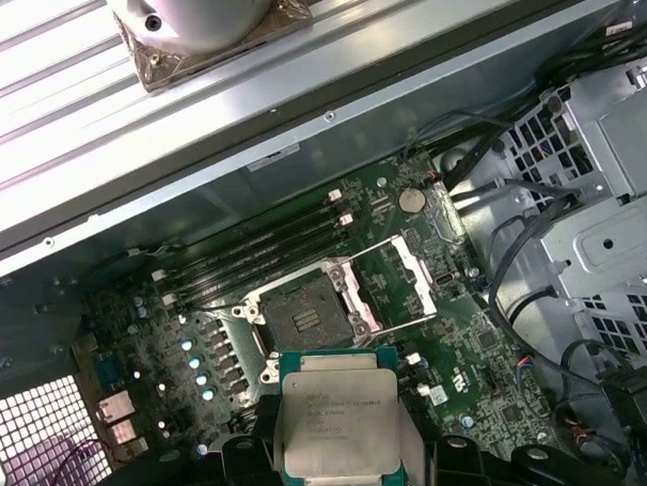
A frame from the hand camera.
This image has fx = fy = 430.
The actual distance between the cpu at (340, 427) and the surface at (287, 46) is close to 32.6 centimeters.
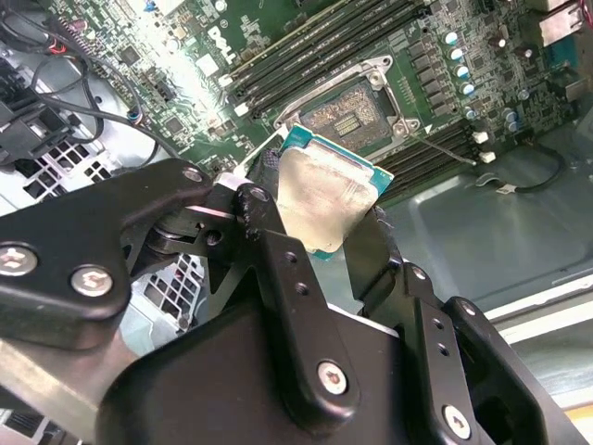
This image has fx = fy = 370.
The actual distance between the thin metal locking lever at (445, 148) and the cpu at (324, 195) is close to 20.1 centimeters.
